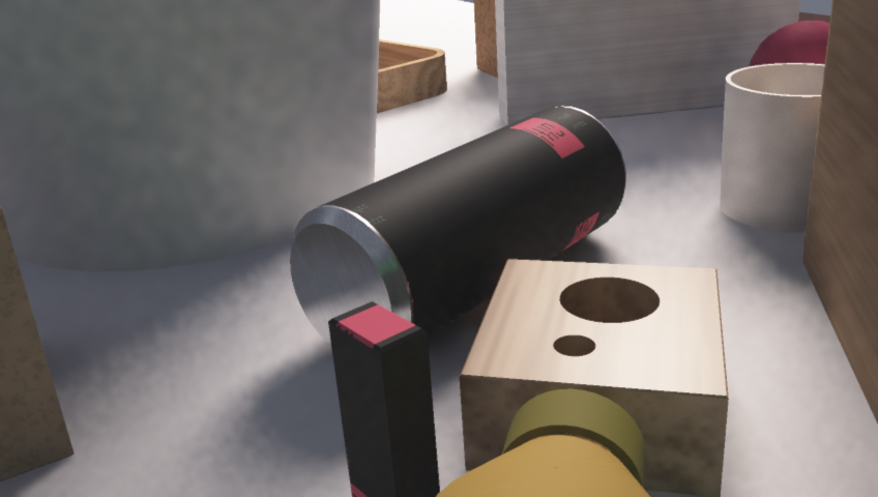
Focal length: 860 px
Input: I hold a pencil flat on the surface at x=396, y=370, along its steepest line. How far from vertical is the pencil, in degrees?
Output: 0
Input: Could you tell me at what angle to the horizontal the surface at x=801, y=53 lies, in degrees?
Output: 51
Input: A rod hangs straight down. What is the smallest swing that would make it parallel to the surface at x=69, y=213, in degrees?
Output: 7
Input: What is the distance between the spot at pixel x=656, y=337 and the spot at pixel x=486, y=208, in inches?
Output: 3
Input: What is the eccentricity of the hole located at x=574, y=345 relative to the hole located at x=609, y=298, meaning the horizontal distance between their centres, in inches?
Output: 1
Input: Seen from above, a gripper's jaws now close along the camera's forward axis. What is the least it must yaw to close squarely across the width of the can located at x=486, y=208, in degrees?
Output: 50
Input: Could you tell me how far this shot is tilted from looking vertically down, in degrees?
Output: 66
